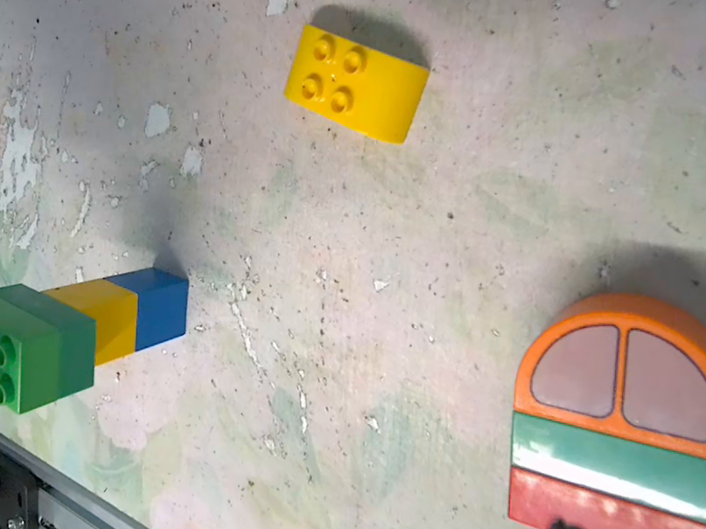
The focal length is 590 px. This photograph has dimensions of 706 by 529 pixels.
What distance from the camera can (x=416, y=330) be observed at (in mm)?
270

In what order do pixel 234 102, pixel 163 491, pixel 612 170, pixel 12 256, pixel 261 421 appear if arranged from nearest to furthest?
pixel 612 170 → pixel 234 102 → pixel 261 421 → pixel 163 491 → pixel 12 256

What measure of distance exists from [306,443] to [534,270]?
0.463 feet

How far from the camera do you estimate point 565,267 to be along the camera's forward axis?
23.7cm

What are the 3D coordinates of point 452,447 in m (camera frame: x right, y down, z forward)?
(0.039, 0.072, 0.270)

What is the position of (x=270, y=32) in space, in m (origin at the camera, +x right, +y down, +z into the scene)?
(-0.042, -0.108, 0.285)

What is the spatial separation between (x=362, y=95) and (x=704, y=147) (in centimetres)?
11.8

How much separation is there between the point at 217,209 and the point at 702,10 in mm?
221

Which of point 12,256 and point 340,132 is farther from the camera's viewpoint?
point 12,256

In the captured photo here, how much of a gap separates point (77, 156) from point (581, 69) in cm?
30.2

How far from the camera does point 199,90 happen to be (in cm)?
31.1

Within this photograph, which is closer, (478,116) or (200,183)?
(478,116)

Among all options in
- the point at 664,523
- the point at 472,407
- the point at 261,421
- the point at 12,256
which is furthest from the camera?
the point at 12,256

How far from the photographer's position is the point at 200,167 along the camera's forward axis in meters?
0.317

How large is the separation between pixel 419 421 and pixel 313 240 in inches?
3.55

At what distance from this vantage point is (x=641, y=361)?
0.200 m

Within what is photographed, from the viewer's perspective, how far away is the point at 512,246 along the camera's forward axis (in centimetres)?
24.5

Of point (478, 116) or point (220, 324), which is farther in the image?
point (220, 324)

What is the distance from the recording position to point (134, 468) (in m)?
0.380

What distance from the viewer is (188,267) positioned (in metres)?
0.332

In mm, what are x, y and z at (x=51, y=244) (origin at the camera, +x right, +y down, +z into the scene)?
(-218, -13, 396)

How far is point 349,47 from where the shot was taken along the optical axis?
0.798 ft

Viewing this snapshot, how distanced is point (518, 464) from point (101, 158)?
0.286 metres
